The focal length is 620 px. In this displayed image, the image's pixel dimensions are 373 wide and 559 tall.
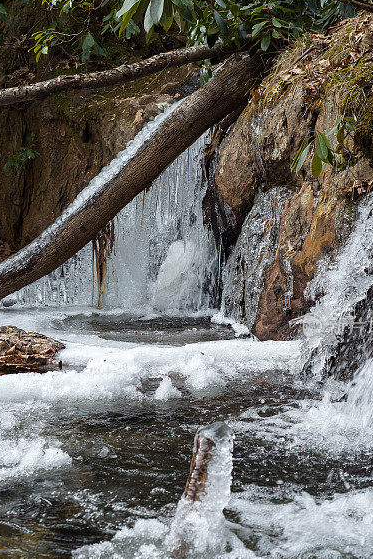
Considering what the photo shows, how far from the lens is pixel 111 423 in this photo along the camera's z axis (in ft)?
8.83

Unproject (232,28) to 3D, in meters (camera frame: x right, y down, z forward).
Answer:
(0.41, -2.20, 5.65)

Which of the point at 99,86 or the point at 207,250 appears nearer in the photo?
the point at 99,86

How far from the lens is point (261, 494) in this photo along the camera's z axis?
193 centimetres

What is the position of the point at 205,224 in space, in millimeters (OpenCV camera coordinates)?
(204, -583, 6705)

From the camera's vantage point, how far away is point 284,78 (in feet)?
17.0

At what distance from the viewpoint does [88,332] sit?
18.2 ft

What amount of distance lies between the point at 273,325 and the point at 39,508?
121 inches

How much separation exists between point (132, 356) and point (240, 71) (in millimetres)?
3232

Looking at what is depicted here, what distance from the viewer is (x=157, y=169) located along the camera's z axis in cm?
578

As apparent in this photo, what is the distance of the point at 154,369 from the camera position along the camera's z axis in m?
3.67

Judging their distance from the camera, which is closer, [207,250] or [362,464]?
[362,464]

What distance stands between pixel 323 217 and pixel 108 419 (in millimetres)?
2357

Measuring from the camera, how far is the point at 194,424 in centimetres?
265

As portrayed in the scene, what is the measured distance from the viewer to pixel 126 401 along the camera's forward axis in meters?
3.05

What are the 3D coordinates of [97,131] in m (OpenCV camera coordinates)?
(-1.11, -1.83, 7.90)

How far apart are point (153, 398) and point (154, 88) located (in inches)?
217

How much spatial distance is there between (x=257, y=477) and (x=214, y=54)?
4718 millimetres

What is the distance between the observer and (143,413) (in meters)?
2.84

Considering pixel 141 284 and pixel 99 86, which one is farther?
pixel 141 284

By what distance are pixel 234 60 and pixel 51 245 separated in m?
2.42

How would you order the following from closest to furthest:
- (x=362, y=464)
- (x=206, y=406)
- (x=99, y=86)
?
(x=362, y=464), (x=206, y=406), (x=99, y=86)

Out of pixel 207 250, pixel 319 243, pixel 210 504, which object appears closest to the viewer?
pixel 210 504
